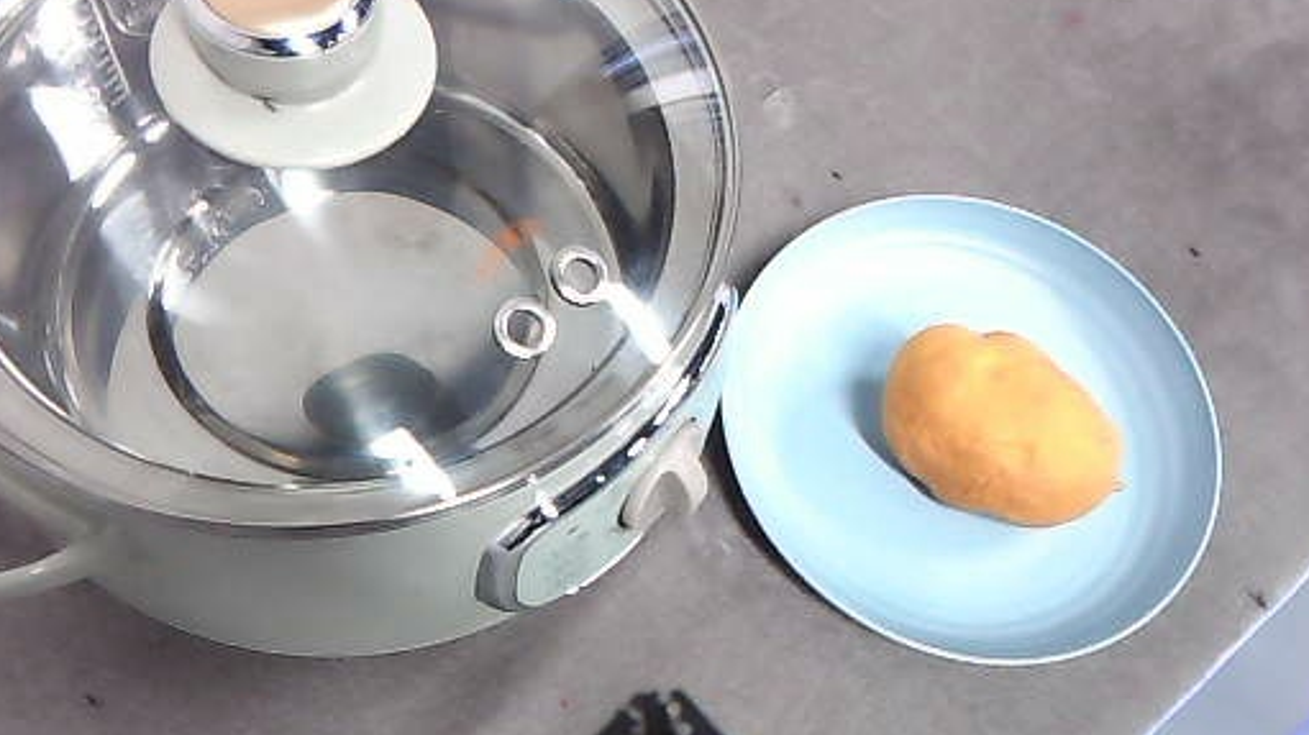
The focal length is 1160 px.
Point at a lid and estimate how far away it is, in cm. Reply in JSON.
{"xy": [329, 316], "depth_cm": 40.9}
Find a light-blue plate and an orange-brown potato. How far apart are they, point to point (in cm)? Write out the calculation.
Light-blue plate: pixel (961, 585), depth: about 43.8 cm
Orange-brown potato: pixel (990, 423), depth: about 41.4 cm
Offset across the image: about 5.9 cm
Depth offset = 43.8 - 41.4 = 2.4 cm
Straight-line distance = sqrt(offset across the image^2 + depth offset^2) = sqrt(5.9^2 + 2.4^2) = 6.4 cm
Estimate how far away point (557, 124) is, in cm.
40.3
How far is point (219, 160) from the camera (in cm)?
29.4
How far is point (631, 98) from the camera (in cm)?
37.1
